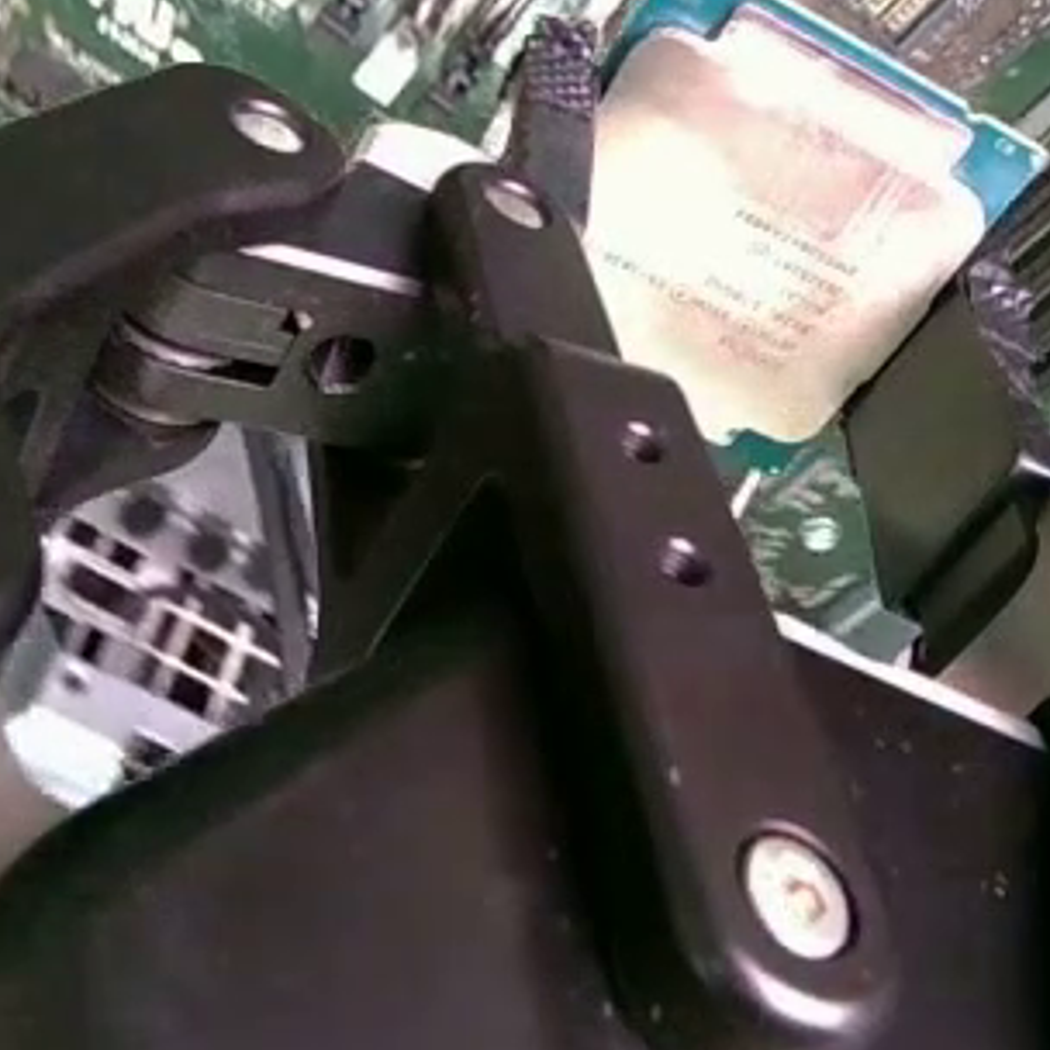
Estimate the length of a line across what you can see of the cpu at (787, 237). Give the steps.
Physical size ≈ 4.1 cm
Edge pixels: (595, 121), (917, 316)
Apparent size = √((917 - 595)² + (316 - 121)²) = 376 px
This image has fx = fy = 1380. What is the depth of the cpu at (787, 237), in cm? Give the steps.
Depth = focal length · physical size / apparent size = 1380 · 4.1 / 376 = 15.0 cm
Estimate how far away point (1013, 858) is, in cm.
8.1
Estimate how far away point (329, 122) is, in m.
0.241
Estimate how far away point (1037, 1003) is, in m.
0.072
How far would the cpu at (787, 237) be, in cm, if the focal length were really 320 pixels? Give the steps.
Depth = focal length · physical size / apparent size = 320 · 4.1 / 376 = 3.5 cm
